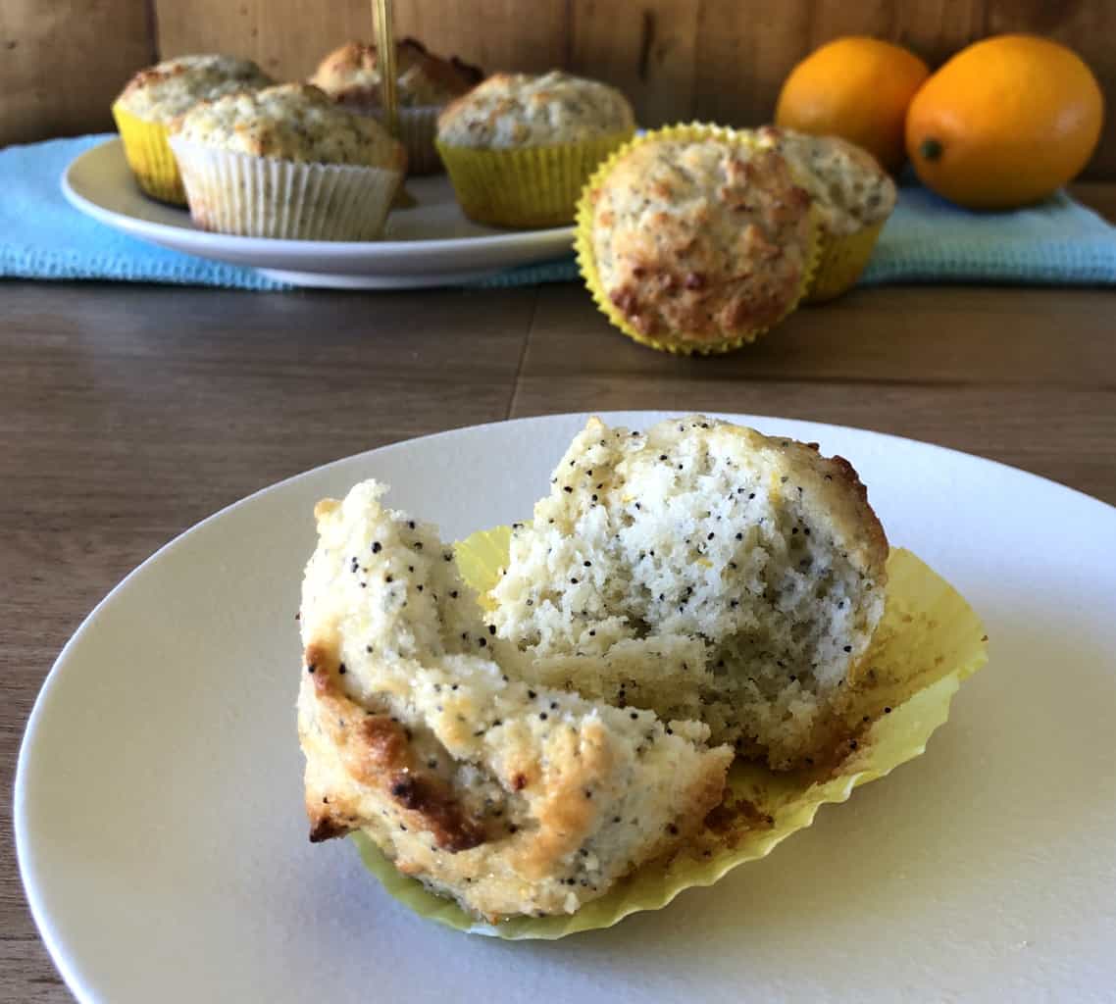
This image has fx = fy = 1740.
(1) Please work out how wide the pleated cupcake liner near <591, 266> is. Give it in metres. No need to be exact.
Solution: Around 0.06 metres.
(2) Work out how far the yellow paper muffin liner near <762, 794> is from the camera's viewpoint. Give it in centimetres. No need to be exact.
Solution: Around 30 centimetres.
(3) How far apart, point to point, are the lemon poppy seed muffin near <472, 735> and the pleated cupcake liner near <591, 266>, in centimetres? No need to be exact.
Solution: Around 23 centimetres.
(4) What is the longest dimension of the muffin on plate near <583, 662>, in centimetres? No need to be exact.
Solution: Around 10 centimetres.
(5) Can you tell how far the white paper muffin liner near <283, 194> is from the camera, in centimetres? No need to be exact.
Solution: Around 51 centimetres.
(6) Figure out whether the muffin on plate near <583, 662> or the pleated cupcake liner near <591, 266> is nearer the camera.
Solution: The muffin on plate.
